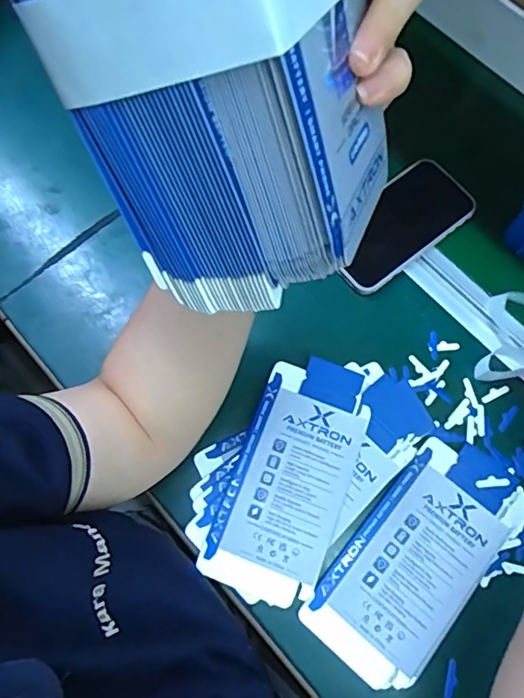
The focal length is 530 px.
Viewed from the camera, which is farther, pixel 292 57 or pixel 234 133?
pixel 234 133

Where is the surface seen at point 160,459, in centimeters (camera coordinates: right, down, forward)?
(-7.3, 7.9, 37.5)

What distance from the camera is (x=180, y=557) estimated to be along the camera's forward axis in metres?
0.343

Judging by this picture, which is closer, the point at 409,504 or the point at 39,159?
the point at 409,504

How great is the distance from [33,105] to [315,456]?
44.1 centimetres

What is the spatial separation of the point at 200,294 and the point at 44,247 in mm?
327

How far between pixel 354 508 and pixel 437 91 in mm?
560

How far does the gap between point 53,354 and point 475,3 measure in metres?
0.402

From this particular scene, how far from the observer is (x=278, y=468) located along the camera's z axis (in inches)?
16.39

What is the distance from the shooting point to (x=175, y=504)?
0.414 m

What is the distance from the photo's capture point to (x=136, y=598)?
286mm

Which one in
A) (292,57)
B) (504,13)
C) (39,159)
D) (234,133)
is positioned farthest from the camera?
(39,159)

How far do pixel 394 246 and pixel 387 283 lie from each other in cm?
3.6

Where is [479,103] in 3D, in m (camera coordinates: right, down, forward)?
(0.290, -0.328, 0.700)

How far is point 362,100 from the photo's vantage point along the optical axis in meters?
0.200

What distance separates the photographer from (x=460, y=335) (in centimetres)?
46.5

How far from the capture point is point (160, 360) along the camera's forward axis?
1.180 feet

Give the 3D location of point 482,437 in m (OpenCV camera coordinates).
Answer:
(0.184, 0.074, 0.438)

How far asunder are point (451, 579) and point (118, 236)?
405mm

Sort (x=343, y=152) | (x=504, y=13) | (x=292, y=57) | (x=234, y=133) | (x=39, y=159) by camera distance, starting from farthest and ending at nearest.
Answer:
(x=39, y=159) → (x=504, y=13) → (x=343, y=152) → (x=234, y=133) → (x=292, y=57)

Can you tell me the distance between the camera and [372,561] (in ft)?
1.313

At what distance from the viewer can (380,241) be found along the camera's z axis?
0.481 meters

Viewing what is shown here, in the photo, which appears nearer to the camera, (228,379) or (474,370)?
(228,379)
